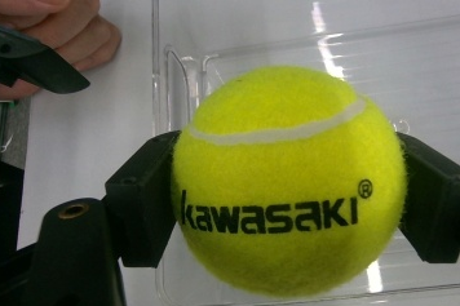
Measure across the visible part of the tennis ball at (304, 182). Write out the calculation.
Real span: about 6.4 cm
Edge pixels: (172, 182), (405, 182)
Apparent span = 405 - 172 = 233 px
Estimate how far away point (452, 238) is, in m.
0.07
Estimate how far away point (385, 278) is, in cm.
16.6
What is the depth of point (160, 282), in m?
0.18
